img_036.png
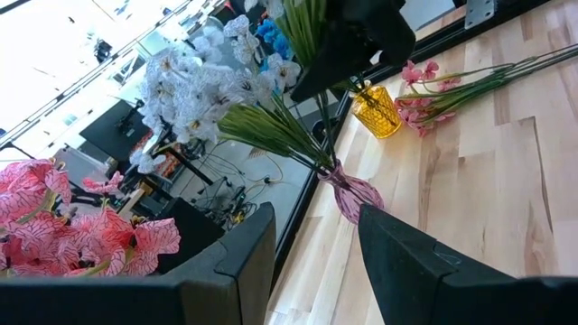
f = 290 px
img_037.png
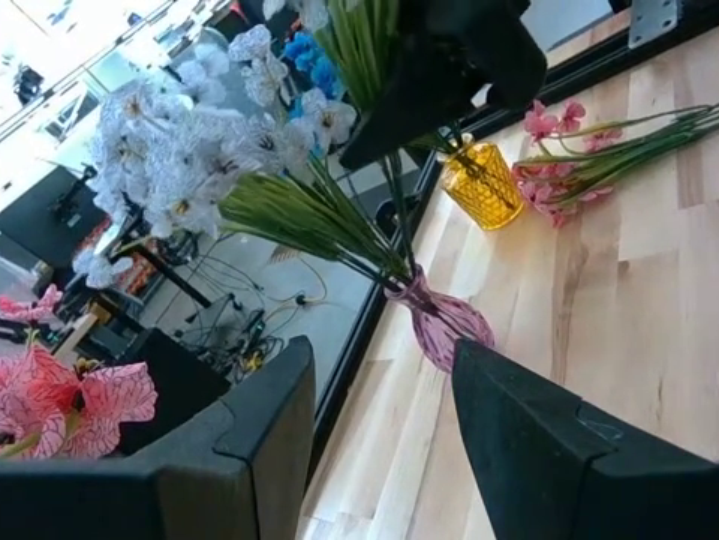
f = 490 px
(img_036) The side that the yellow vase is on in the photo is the right.
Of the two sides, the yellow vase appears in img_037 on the right.
